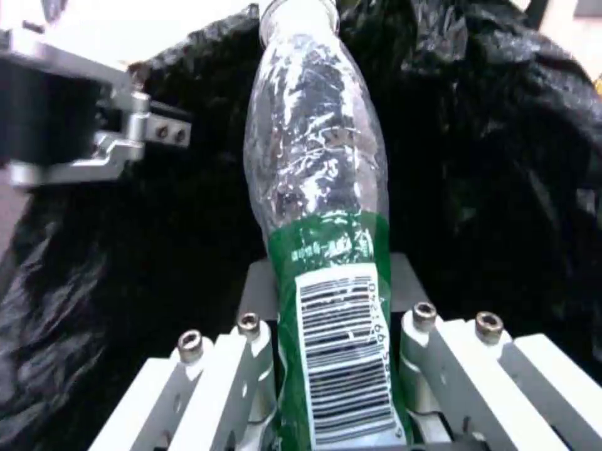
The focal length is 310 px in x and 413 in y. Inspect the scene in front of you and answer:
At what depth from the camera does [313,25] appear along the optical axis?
0.435ft

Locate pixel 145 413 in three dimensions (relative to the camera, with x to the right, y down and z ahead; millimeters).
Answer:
(-35, 33, 70)

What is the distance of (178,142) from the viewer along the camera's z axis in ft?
0.620

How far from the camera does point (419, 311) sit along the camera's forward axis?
91 millimetres

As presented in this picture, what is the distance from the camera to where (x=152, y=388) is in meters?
0.075

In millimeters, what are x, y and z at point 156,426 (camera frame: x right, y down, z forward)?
(-34, 36, 72)

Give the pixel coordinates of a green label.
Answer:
[327,246]

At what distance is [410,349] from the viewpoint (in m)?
0.089

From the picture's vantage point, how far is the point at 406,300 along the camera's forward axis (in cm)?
9.8

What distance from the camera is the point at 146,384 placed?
7.7 cm

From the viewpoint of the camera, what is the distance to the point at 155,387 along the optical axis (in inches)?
2.98
